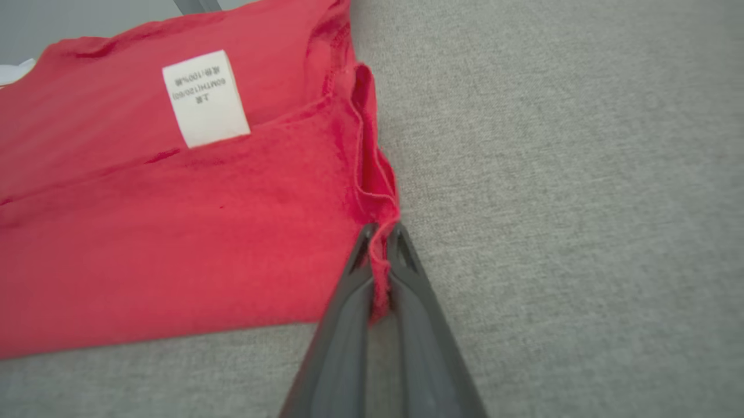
How far is the garment at (171, 240) away from the care label at (200, 80)?
6.2 centimeters
Am I right that the care label is wider than 6 centimeters?
nope
